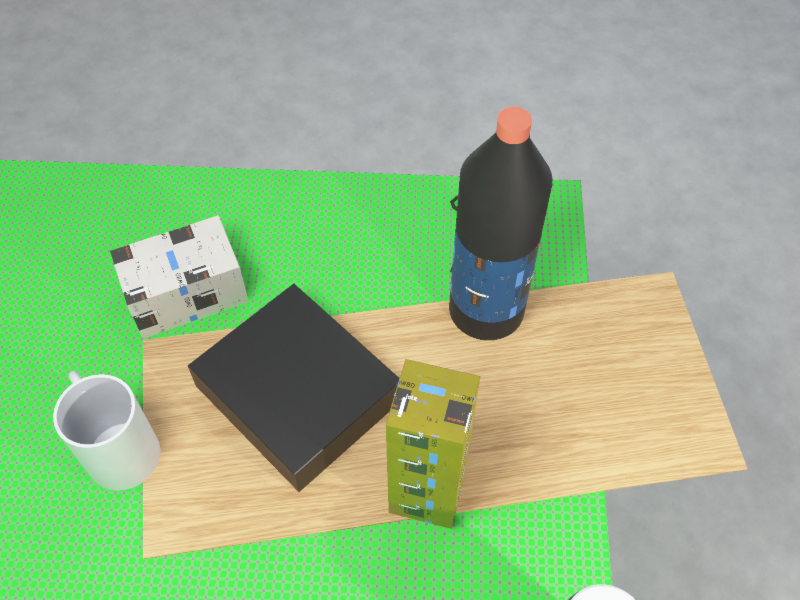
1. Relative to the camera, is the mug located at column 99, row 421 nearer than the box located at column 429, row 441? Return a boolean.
false
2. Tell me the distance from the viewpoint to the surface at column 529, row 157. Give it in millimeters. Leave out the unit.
822
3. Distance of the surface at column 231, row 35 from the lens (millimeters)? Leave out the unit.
2397
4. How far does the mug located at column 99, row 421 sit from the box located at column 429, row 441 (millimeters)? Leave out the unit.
393
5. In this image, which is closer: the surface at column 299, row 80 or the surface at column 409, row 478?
surface at column 409, row 478
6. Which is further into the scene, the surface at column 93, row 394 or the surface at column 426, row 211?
surface at column 426, row 211
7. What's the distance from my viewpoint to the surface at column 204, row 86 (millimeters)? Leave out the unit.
2296
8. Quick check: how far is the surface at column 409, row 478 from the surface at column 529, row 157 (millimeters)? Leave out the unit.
311
